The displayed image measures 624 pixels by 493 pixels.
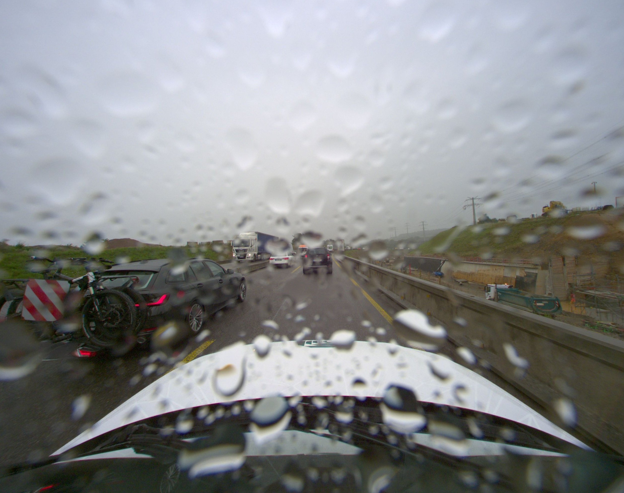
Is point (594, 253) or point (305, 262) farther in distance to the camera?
point (594, 253)

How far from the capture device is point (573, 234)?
1773 inches

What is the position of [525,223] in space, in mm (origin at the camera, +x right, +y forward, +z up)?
(56882, 64364, 5949)

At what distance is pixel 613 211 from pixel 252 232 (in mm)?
67779

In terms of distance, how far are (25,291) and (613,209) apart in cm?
7597

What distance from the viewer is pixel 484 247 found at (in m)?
69.4

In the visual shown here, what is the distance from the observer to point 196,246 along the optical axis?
4633 cm

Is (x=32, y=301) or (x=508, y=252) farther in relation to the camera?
(x=508, y=252)

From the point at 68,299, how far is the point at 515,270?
61.4m

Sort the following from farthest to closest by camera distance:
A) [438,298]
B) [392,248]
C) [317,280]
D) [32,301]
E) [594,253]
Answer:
[594,253]
[317,280]
[392,248]
[438,298]
[32,301]

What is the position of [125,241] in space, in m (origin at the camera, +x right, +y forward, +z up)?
(-34.80, 45.38, 0.85)

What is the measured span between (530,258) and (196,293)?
204ft

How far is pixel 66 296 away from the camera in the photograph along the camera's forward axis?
2957 mm

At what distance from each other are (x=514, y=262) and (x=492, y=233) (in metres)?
28.5

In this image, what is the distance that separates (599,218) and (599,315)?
28109 mm

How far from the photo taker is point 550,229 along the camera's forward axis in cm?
5210

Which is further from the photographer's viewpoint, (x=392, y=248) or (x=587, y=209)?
(x=587, y=209)

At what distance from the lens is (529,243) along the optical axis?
52902mm

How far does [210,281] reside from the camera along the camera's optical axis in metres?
5.32

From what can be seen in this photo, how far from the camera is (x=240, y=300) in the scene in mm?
7216

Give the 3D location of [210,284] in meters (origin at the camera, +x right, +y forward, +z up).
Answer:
(-2.20, 5.21, -0.81)

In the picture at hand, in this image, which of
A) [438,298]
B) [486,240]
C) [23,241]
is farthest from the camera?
[486,240]

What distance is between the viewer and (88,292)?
3.05m
